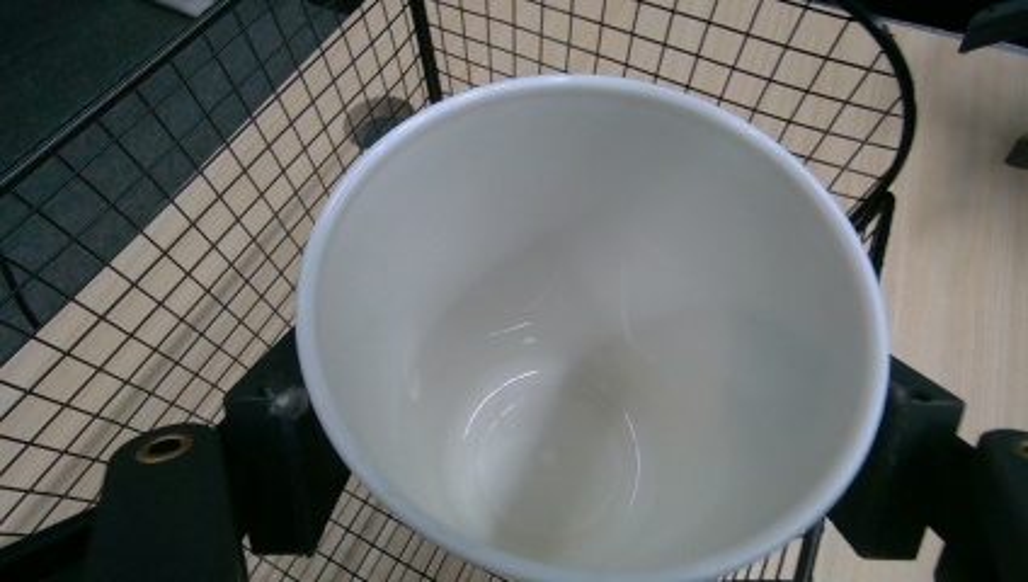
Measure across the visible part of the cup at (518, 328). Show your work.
Real size ≈ 6.1 cm
Endpoints: (297, 328), (886, 328)
Apparent size = 886 - 297 = 589 px
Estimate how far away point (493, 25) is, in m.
0.402
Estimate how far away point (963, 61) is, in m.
0.372
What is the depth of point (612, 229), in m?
0.090
